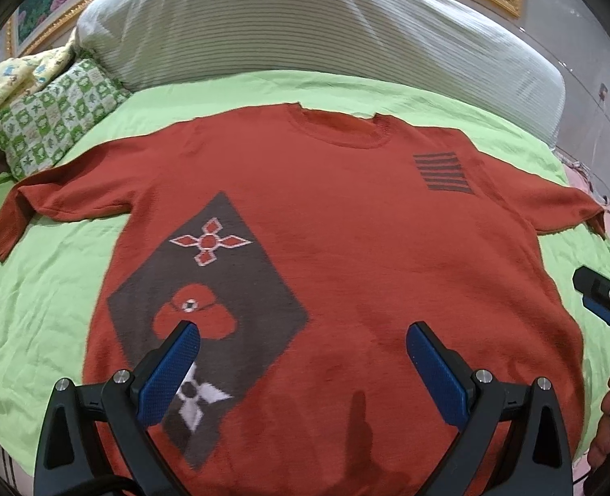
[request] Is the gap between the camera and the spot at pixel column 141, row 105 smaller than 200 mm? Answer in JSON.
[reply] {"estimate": false}
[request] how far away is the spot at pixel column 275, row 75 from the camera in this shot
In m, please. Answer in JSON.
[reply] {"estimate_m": 0.433}
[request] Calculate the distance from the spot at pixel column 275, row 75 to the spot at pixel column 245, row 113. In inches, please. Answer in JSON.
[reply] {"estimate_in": 6.4}
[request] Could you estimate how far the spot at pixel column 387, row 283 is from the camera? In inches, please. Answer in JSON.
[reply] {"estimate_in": 8.5}
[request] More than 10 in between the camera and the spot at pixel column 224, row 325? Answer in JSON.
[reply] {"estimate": false}
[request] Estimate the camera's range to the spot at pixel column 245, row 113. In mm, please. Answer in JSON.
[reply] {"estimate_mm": 362}
